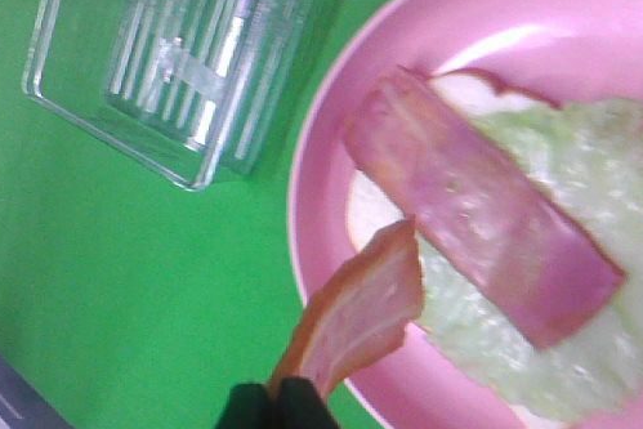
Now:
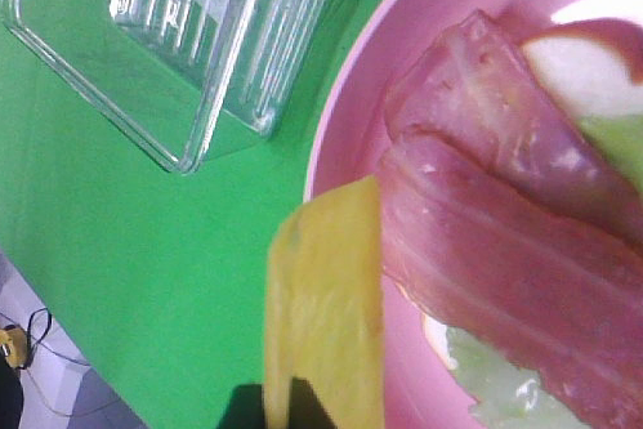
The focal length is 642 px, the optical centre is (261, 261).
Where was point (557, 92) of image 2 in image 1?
[455, 106]
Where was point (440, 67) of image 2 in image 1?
[377, 102]
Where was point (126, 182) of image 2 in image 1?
[112, 233]
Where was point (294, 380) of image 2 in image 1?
moved
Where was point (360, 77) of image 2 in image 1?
[324, 113]
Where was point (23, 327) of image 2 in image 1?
out of view
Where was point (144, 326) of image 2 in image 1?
[125, 360]
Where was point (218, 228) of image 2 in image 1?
[200, 256]
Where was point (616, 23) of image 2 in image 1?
[483, 69]
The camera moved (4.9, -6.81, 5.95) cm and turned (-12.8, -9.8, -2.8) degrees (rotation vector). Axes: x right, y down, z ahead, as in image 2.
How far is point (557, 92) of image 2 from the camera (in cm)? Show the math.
In image 1: (455, 106)
Lens distortion: small
Corrected for the turn = (455, 106) rotated by (12.8, 9.8, 2.8) degrees = (620, -62)
Parallax in y = -62 − 92 = -154 px
Pixels from centre = -62 − 261 = -323 px
Depth = (focal length × move down − pixels from centre × move ahead) / parallax = (642 × (-6.81) − (-323) × 5.95) / (-154) = (-4372.02 − (-1921.85)) / (-154) = -2450.17 / (-154) = 15.9 cm
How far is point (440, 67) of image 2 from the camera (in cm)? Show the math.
In image 1: (377, 102)
Lens distortion: small
Corrected for the turn = (377, 102) rotated by (12.8, 9.8, 2.8) degrees = (524, -66)
Parallax in y = -66 − 67 = -133 px
Pixels from centre = -66 − 261 = -327 px
Depth = (focal length × move down − pixels from centre × move ahead) / parallax = (642 × (-6.81) − (-327) × 5.95) / (-133) = (-4372.02 − (-1945.65)) / (-133) = -2426.37 / (-133) = 18.2 cm
